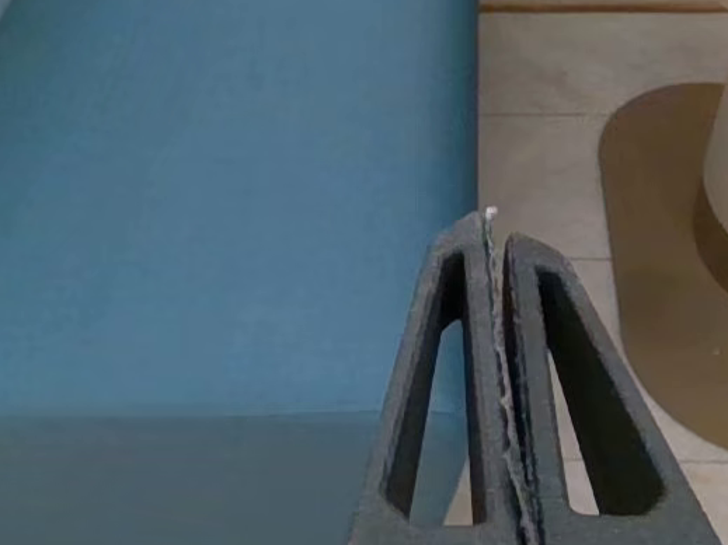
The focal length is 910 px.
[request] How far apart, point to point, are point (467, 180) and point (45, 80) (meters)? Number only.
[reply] 0.411
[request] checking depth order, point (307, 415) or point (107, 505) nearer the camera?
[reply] point (307, 415)
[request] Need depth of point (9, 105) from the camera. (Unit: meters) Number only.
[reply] 0.853
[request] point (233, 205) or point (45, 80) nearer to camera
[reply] point (233, 205)
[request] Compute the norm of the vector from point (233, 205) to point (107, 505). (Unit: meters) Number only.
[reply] 0.250
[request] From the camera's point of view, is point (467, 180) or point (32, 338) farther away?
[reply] point (467, 180)
